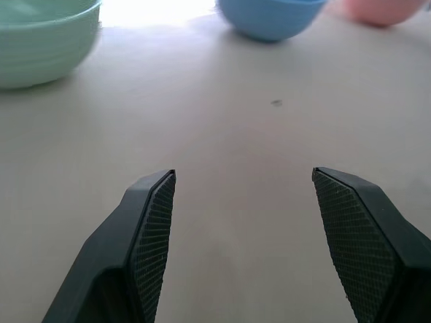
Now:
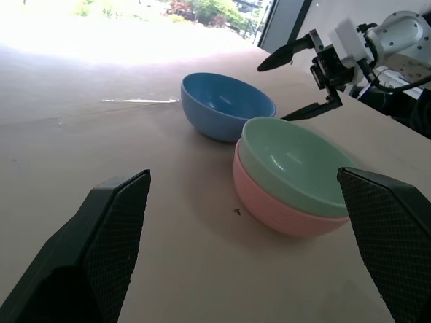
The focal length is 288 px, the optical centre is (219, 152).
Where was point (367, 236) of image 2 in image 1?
on the gripper
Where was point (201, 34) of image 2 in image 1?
out of view
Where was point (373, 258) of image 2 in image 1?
on the gripper
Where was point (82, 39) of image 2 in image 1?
out of view
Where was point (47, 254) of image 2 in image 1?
on the gripper
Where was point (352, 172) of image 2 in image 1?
on the gripper
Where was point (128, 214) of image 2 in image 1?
on the gripper
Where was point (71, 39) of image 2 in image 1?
out of view
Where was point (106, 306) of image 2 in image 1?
on the gripper
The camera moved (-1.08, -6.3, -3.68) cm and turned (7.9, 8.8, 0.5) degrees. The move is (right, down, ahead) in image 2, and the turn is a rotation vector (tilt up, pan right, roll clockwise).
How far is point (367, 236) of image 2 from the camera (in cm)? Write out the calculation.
Match in image 1: it moves with the camera, so can't triangulate
Depth by eye ≈ 8.3 cm
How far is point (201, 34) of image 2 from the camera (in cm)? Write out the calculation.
Match in image 1: out of view, so can't triangulate
Depth by eye ≈ 83.8 cm
